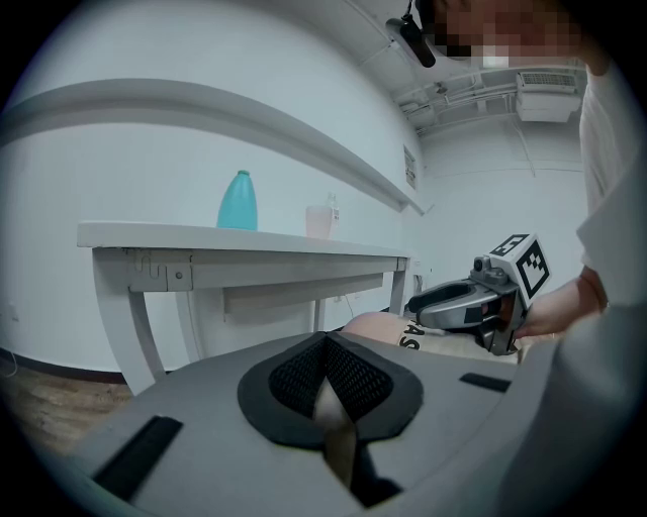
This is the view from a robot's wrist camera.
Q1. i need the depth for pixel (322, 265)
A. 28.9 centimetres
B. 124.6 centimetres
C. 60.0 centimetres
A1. A.

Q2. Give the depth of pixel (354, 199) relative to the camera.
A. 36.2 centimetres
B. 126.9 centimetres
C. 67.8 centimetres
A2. B.

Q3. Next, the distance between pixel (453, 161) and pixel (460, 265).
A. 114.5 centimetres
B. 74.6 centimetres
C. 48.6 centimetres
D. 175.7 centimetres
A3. D.

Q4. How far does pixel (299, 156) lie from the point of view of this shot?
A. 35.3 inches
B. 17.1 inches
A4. A.

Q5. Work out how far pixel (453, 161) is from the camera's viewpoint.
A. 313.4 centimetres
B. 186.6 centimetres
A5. B.

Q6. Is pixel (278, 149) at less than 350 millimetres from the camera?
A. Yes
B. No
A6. B.

